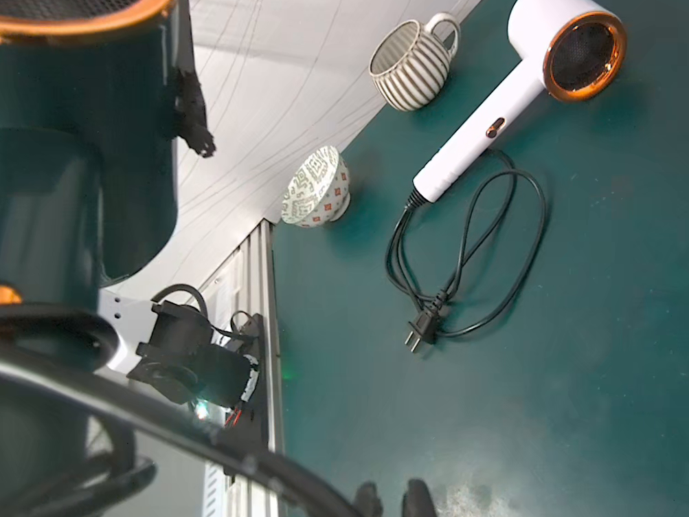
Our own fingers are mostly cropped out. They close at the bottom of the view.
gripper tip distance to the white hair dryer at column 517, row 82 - 44.6 centimeters
